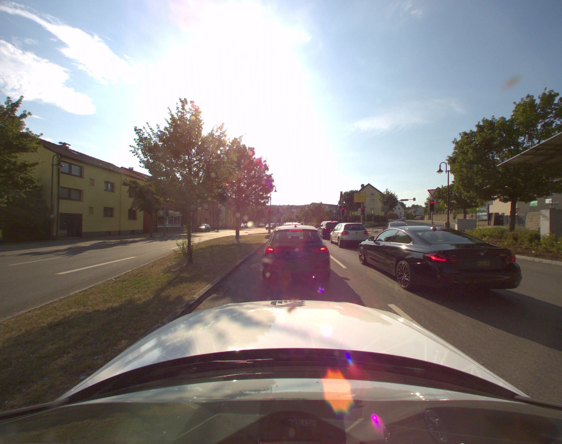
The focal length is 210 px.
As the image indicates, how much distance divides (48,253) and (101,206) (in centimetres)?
1213

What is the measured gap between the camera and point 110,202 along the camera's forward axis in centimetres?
2296

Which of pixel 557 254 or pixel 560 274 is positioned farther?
pixel 557 254

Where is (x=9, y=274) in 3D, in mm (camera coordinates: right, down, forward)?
(-8511, 1644, 6500)

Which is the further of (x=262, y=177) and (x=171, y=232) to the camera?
(x=171, y=232)

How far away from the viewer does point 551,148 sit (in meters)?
9.04

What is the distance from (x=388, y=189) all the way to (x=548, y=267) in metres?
56.5

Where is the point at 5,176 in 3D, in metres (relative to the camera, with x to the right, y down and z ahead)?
(-15.50, -2.41, 11.65)

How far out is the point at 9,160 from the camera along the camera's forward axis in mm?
12152

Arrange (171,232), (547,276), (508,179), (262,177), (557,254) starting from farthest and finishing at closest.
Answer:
(171,232) → (262,177) → (508,179) → (557,254) → (547,276)

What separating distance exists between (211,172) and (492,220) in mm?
47672

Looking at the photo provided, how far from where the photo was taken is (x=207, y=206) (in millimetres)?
50195

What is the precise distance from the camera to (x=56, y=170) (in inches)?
686

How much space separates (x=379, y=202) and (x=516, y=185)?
57377 millimetres

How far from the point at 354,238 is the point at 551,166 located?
382 inches

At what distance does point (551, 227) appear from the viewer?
31.2 feet

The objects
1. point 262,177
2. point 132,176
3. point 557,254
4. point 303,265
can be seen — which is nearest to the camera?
point 303,265

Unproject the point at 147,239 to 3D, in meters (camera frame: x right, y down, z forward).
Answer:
(-13.76, 1.88, 21.04)

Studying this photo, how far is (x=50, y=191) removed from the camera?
17.4m

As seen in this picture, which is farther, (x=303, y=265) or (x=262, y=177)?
(x=262, y=177)

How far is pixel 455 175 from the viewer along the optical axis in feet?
46.4

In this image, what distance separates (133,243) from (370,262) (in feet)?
59.6

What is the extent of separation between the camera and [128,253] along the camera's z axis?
10.8m
